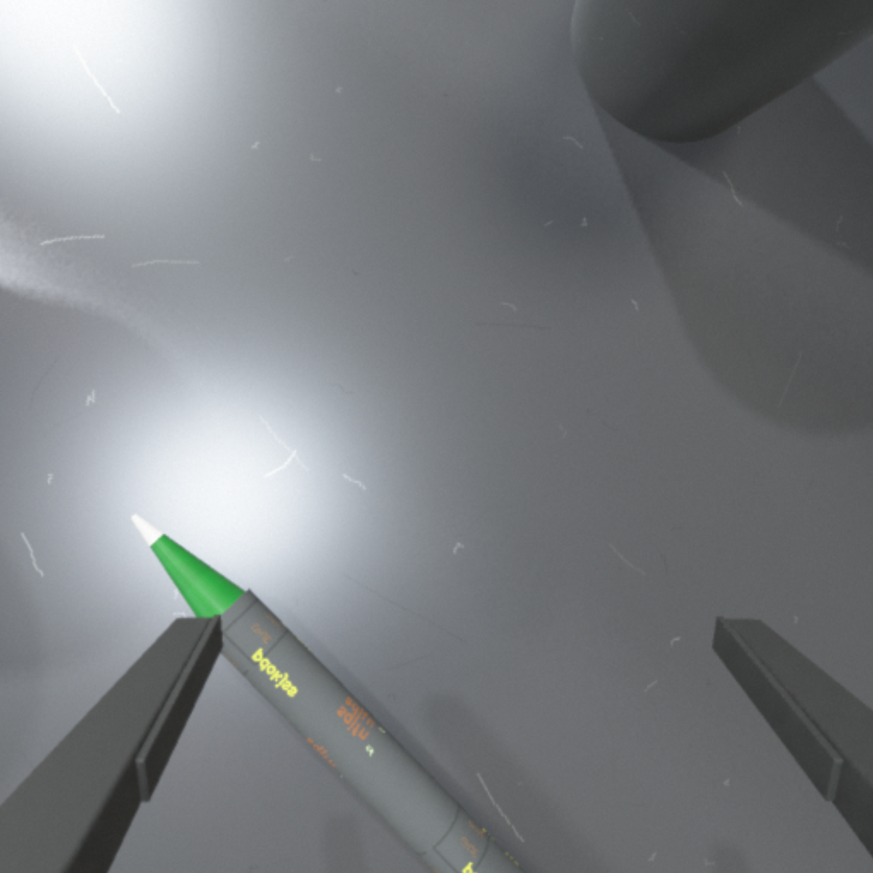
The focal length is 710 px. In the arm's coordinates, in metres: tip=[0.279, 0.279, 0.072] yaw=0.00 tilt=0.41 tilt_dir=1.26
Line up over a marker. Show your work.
Marker: pixel (355, 742)
Where the gripper would land: (419, 597)
Offset right in the image ≈ -0.017 m
Offset up in the image ≈ -0.031 m
Image right, in the arm's axes = (cos(yaw), sin(yaw)) = (cos(0.00), sin(0.00)) = (1.000, 0.000)
Image up, in the arm's axes = (-sin(yaw), cos(yaw)) = (0.000, 1.000)
Move = offset right * image right + offset up * image up = -0.017 * (1.000, 0.000) + (-0.031) * (0.000, 1.000) = (-0.017, -0.031) m
Goal = tip + move = (0.279, 0.279) + (-0.017, -0.031) = (0.262, 0.248) m
Distance to move = sqrt((-0.017)^2 + (-0.031)^2) = 0.035 m
Lined up before the move (within 0.02 m)? 0.035 >= 0.02, so no
